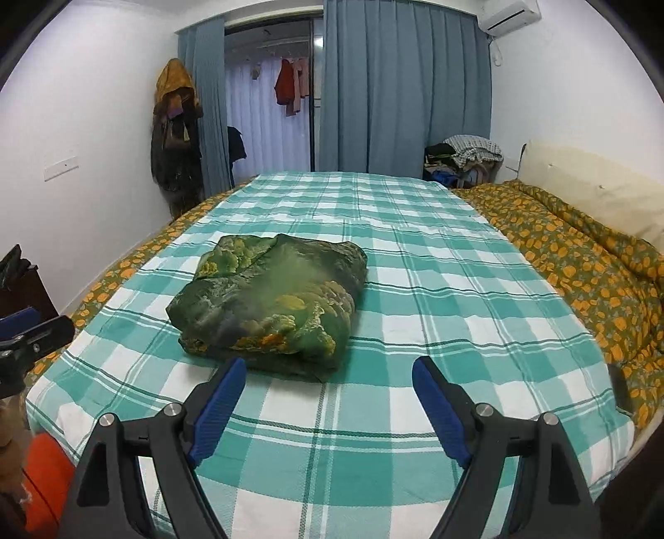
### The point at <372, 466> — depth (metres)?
approx. 0.240 metres

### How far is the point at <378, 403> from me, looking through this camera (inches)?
approx. 12.3 inches

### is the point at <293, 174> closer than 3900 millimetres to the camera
yes

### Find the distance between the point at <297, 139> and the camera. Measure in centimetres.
approx. 288.3 centimetres

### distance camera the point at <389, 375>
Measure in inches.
approx. 13.9 inches

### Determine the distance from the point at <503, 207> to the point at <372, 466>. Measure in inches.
approx. 51.2 inches

